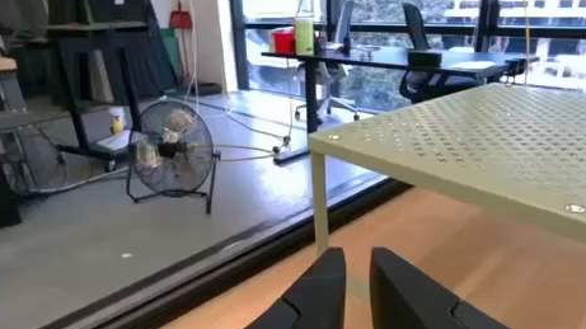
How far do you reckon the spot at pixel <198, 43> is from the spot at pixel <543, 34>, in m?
approx. 3.75 m
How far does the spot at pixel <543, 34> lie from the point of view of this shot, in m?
approx. 2.96 m
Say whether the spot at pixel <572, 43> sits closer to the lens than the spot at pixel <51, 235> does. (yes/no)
no
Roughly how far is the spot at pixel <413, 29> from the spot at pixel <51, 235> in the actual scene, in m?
approx. 2.61 m
